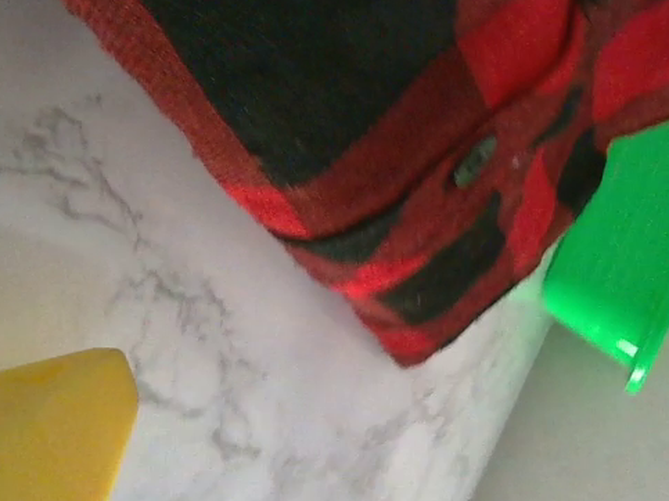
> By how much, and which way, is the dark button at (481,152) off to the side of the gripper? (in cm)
right 1.4 cm
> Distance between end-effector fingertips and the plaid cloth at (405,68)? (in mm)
53 mm
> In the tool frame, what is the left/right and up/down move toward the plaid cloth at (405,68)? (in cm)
left 0.1 cm / up 5.1 cm
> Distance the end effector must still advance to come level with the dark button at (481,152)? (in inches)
1.2 in
